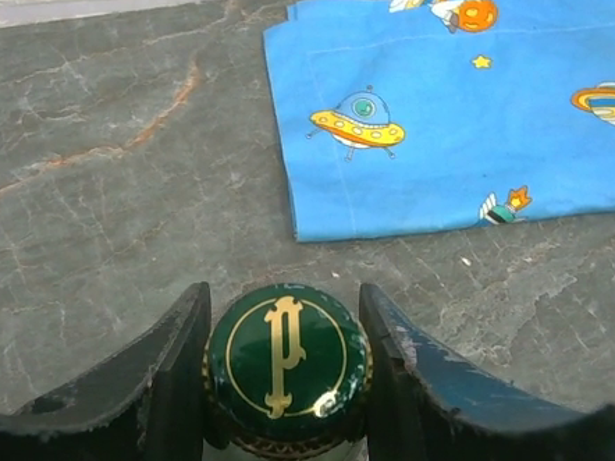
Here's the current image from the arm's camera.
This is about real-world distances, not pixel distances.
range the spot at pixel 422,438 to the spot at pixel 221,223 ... 272 millimetres
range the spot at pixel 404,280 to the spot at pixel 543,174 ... 103 millimetres
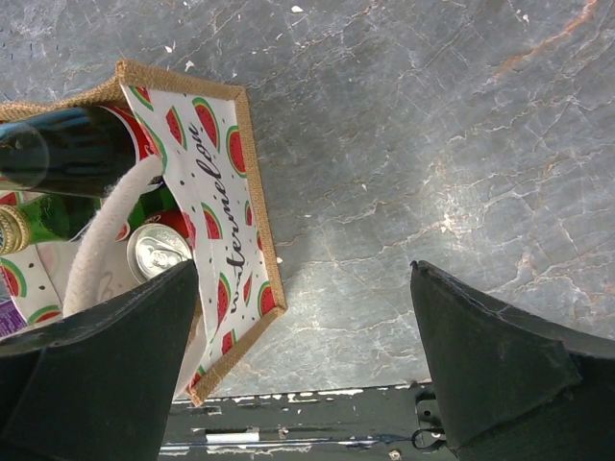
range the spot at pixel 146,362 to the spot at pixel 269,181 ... 268 millimetres
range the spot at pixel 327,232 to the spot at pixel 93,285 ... 219 millimetres
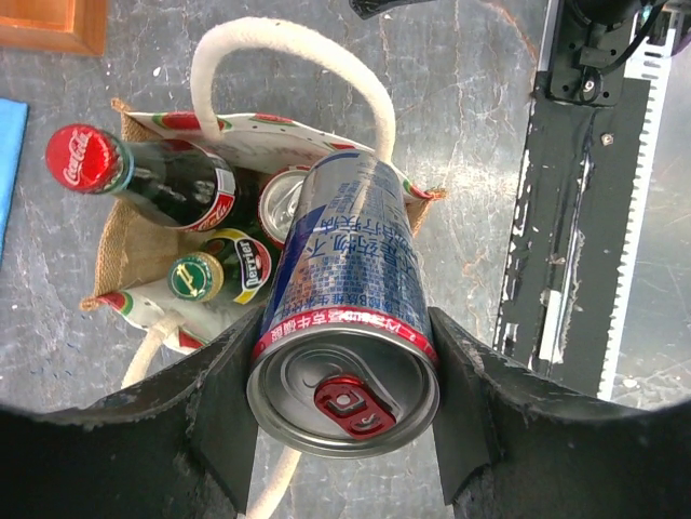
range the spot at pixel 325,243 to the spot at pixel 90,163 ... 106 millimetres
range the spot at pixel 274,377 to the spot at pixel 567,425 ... 80 millimetres
